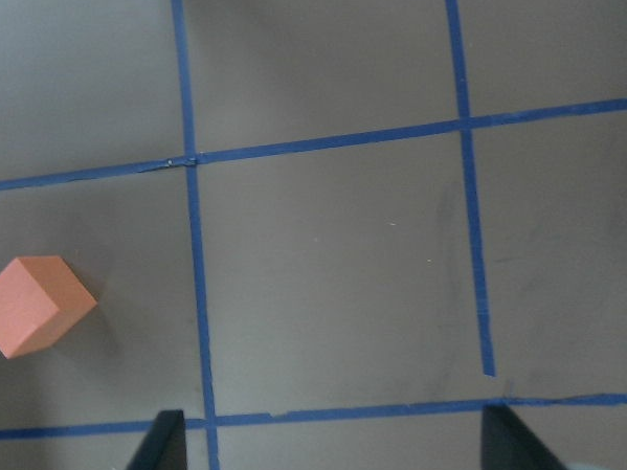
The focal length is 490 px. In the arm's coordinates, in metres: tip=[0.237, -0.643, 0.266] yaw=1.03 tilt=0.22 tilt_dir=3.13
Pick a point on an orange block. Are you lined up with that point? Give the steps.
Orange block: at (32, 304)
Where the gripper would land: (346, 334)
Offset right in the image ≈ -0.250 m
Offset up in the image ≈ 0.033 m
Image right, in the arm's axes = (cos(yaw), sin(yaw)) = (cos(1.03), sin(1.03)) = (0.515, 0.857)
Image up, in the arm's axes = (-sin(yaw), cos(yaw)) = (-0.857, 0.515)
Move = offset right × image right + offset up × image up = -0.250 × (0.515, 0.857) + 0.033 × (-0.857, 0.515) = (-0.157, -0.197) m
Target = tip + move = (0.237, -0.643) + (-0.157, -0.197) = (0.080, -0.840) m
Distance to move = √((-0.157)² + (-0.197)²) = 0.252 m
Lined up (within 0.02 m)? 0.252 ≥ 0.02, so no
